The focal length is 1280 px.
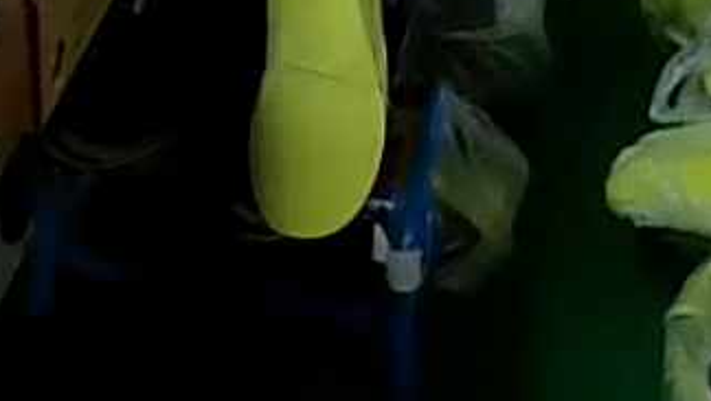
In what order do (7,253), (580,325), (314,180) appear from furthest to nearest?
1. (580,325)
2. (7,253)
3. (314,180)

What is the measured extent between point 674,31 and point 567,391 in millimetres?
655

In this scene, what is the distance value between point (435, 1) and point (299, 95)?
765mm

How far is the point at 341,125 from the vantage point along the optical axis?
0.97 meters

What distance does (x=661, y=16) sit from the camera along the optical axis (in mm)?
1953

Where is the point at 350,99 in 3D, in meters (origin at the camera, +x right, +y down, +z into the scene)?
(-0.004, -0.077, 0.980)

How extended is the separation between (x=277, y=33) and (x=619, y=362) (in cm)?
75.0

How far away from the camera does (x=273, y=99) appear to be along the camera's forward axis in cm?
98.0

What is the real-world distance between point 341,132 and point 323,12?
0.356ft

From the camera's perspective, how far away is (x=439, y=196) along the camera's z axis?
1566mm

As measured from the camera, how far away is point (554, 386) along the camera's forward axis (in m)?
1.57

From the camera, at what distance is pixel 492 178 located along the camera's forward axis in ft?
5.38

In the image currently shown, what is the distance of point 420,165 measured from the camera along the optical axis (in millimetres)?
1037

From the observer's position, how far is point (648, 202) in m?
1.58

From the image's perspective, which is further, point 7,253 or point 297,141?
point 7,253

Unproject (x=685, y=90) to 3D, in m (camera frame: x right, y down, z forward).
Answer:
(0.435, -0.145, 1.719)

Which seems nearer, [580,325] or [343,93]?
[343,93]

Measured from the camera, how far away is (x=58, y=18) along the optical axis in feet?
2.07

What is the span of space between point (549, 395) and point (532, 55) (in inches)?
21.42

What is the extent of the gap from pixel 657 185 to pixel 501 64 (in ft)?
1.05

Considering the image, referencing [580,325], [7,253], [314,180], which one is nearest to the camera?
[314,180]

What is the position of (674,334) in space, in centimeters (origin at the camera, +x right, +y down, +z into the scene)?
(36.7, 15.4, 149.7)
